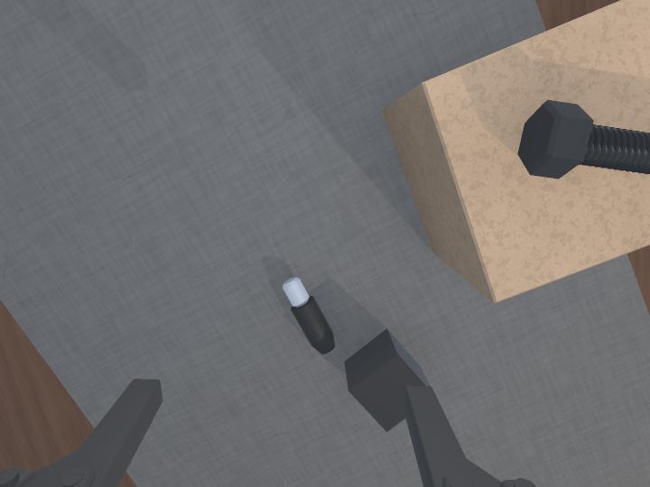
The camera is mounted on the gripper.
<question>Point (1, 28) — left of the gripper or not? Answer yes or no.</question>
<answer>Yes</answer>
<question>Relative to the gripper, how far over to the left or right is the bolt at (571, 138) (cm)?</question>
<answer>With respect to the gripper tips, the lateral displacement of the bolt at (571, 138) is 8.0 centimeters right.</answer>
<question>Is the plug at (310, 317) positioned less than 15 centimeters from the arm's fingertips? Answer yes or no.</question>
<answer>Yes</answer>
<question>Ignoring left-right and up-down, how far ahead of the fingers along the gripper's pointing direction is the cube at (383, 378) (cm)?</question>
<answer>The forward offset of the cube at (383, 378) from the gripper's fingertips along the gripper's pointing direction is 5.6 centimeters.</answer>
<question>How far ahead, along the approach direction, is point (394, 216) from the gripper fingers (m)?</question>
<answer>Along where the gripper points, the separation between its tips and point (394, 216) is 0.097 meters.</answer>
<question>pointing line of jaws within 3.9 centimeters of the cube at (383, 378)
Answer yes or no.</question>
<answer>No</answer>
